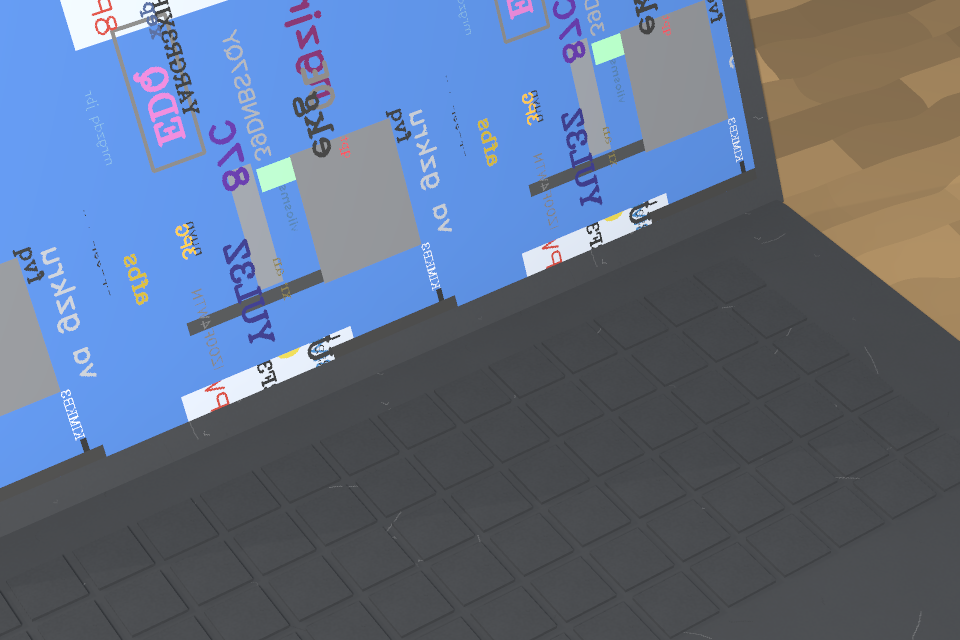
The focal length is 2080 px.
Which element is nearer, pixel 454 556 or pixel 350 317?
pixel 454 556

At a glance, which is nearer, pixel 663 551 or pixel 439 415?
pixel 663 551

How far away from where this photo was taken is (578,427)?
0.589 m

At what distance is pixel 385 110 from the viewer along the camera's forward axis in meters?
0.591

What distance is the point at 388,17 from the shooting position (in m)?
0.587

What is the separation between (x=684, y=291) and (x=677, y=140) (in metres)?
0.049

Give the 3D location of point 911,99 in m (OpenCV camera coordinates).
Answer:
(0.152, -0.078, 0.734)

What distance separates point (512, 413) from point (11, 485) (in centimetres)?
14.0

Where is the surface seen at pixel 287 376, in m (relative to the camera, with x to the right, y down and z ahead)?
(-0.055, 0.016, 0.590)

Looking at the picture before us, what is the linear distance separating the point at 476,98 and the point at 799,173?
0.476 feet

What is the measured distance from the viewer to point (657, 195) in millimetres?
645

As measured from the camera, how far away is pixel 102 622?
53.2 centimetres

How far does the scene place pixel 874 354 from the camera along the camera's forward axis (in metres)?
0.614

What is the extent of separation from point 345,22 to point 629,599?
0.178m

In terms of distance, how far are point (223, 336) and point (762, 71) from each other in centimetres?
25.9

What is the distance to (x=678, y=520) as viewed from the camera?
0.561 m

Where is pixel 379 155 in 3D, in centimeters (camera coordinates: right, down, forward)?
(-2.9, -4.7, 59.3)

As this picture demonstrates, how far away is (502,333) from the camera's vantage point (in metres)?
0.619

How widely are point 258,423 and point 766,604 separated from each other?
0.500 feet

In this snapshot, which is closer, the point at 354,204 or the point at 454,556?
the point at 454,556

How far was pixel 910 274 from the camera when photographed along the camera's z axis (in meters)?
0.661
